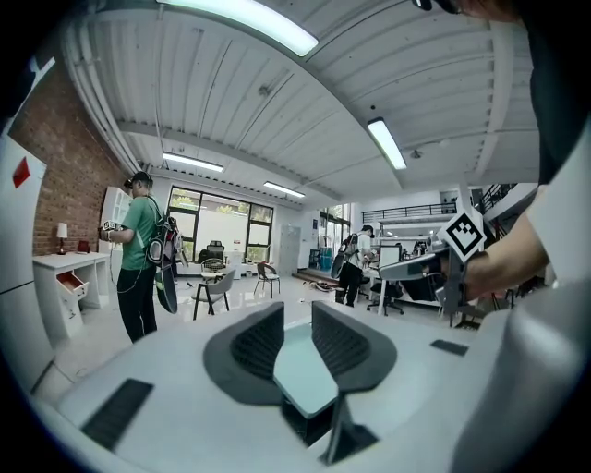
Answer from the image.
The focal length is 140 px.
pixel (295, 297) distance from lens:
274cm.
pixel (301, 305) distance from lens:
239cm.
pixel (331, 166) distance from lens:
270cm.
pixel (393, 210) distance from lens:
332cm.
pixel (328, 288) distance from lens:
310cm.
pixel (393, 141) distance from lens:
136cm.
